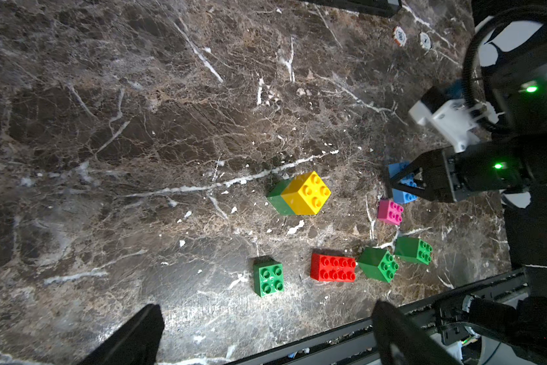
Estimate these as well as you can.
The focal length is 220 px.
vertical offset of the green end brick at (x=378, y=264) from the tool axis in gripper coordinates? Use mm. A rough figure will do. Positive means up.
-143
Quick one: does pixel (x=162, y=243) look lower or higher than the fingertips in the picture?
higher
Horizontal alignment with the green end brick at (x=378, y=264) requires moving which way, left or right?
right
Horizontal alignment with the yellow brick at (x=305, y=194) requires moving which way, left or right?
right
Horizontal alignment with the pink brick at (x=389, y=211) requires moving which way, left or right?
right
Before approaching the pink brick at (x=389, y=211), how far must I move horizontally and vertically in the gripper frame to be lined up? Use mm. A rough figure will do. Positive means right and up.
(208, -105)
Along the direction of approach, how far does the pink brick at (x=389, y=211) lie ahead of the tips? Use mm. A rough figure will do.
243
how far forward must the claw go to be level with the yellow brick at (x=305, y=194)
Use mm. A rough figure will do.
132
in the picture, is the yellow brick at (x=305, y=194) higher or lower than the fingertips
higher
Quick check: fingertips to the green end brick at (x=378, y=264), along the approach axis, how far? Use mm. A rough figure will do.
169
